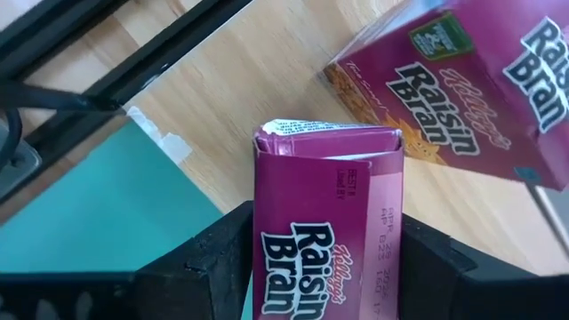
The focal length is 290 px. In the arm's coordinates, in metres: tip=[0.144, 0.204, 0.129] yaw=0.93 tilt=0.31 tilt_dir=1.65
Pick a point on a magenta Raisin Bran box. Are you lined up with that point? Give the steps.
Magenta Raisin Bran box: pixel (324, 222)
Spot straight below the gripper: (313, 213)
Gap right in the image ~ -0.011 m, ignoring height (the point only appears right of the landing spot because of the viewpoint)
Gap up in the image ~ 0.011 m, ignoring height (the point only appears below the landing spot because of the viewpoint)
Image right, in the arm's axes = (cos(yaw), sin(yaw)) = (cos(0.93), sin(0.93)) = (0.598, 0.802)
Image up, in the arm's axes = (-sin(yaw), cos(yaw)) = (-0.802, 0.598)
Move = gap right * image right + gap up * image up = -0.011 * (0.598, 0.802) + 0.011 * (-0.802, 0.598) = (-0.015, -0.002) m
New position = tip + move = (0.144, 0.204) + (-0.015, -0.002) = (0.129, 0.202) m
Distance to move = sqrt((-0.015)**2 + (-0.002)**2) = 0.015 m
Lined up (within 0.02 m)? 0.015 < 0.02, so yes
